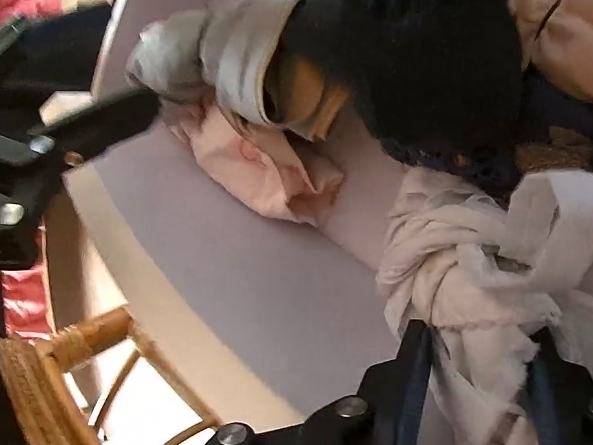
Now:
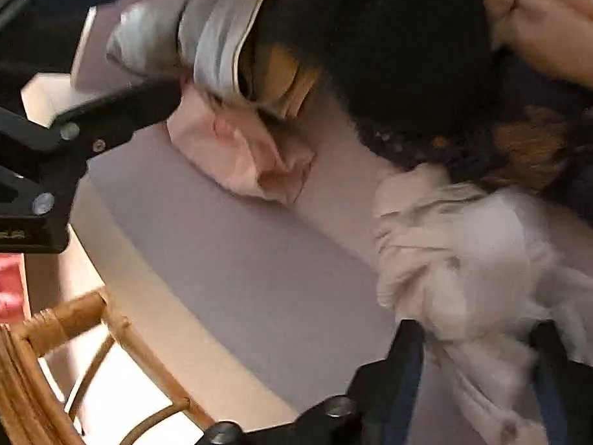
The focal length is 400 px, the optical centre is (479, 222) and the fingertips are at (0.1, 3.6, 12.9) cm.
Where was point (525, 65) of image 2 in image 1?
[551, 86]
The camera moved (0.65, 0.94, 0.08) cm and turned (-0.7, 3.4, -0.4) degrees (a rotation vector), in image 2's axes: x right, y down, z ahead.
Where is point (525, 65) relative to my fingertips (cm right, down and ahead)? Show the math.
Match in image 1: (551, 86)
Lens distortion: too large to triangulate
Depth ≈ 12.6 cm
Right of the camera ≈ 1.5 cm
Down from the camera ≈ -5.3 cm
Offset = (right, down, depth) - fingertips = (1.5, -5.3, 12.6) - (0.1, 3.6, 12.9) = (1.4, -8.9, -0.3) cm
Would closing now pinch that exact spot? no
